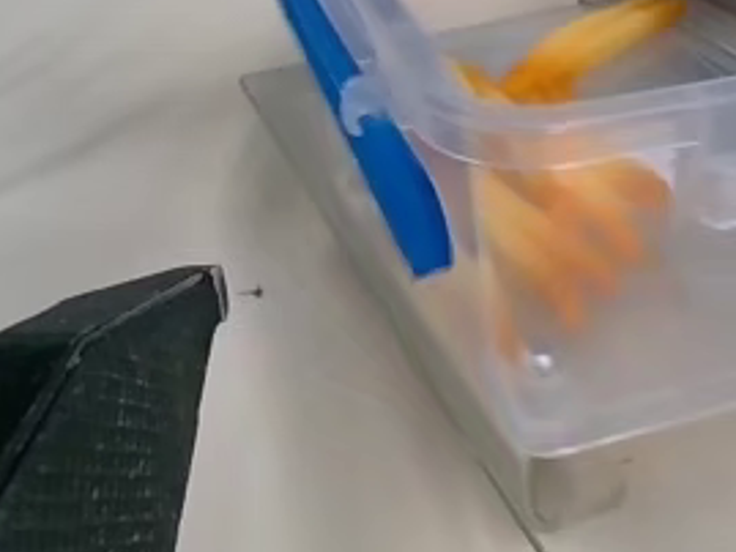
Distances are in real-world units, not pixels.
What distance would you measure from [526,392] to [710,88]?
0.233ft

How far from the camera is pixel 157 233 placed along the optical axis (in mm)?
343

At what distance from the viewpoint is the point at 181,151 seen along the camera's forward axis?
0.396 meters

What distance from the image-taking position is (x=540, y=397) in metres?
0.202

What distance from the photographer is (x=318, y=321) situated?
11.71 inches

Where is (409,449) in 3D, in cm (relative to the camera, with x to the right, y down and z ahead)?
(1.0, 3.9, 24.6)

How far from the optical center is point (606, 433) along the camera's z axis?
0.675ft

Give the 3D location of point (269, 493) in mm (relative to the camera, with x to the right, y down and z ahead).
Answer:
(-21, 47, 244)

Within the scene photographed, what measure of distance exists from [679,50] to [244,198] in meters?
0.147

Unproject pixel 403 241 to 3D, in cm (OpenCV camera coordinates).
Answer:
(0.7, -0.6, 19.9)

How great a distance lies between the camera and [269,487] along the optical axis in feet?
0.806

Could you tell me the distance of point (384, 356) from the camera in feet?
0.915

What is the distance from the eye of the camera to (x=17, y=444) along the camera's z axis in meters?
0.071

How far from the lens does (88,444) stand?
0.078 m
